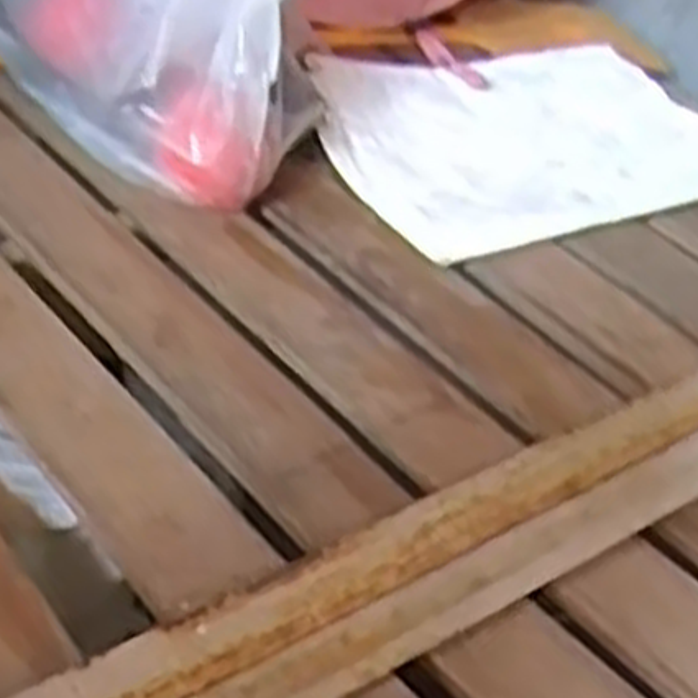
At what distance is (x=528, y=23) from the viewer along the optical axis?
43.28 inches

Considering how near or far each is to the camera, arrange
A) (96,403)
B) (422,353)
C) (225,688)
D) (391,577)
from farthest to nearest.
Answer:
1. (422,353)
2. (96,403)
3. (391,577)
4. (225,688)

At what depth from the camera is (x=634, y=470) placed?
2.102 ft

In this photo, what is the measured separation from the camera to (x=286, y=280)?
0.733m

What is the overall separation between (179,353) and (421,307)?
0.144 m

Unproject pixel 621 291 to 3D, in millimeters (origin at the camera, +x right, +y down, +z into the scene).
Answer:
(158, -33, 763)

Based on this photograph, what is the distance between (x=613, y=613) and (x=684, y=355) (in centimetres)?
20.8

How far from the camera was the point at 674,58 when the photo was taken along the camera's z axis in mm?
1122

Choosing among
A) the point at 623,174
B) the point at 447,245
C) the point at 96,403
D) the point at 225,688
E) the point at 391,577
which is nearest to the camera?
the point at 225,688

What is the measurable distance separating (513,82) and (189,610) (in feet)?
1.822

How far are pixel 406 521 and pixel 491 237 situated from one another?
257 millimetres

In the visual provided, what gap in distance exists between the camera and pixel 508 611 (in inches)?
21.72

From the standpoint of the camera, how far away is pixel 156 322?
66.9 cm

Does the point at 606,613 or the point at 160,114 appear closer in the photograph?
the point at 606,613

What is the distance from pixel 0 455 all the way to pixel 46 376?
0.044 m

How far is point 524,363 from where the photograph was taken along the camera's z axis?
0.694 metres

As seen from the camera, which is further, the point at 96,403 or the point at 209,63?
the point at 209,63

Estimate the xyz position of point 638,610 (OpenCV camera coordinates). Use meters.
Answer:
(0.123, 0.111, 0.561)

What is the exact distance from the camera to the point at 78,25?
773mm

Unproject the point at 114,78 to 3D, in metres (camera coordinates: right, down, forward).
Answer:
(-0.136, -0.157, 0.746)

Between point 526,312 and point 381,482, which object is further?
point 526,312

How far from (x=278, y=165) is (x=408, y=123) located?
0.110 meters

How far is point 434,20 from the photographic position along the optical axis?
102.4 cm
